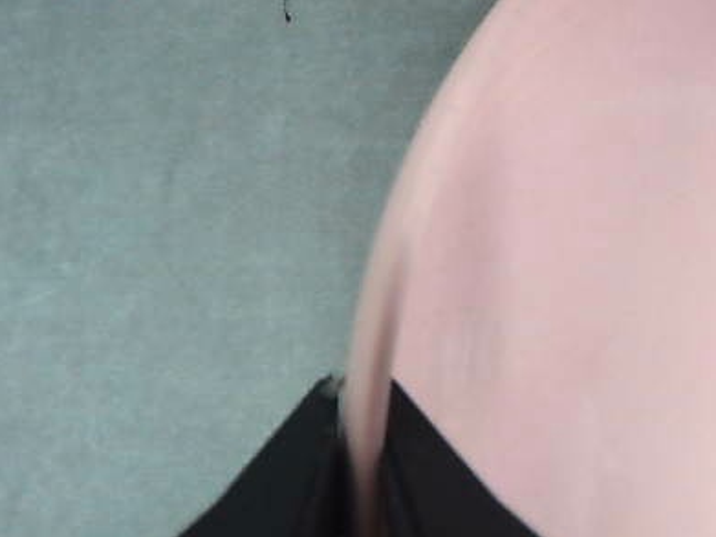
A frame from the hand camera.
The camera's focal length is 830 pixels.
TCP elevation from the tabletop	10.3 inches
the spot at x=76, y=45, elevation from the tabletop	0.0 inches
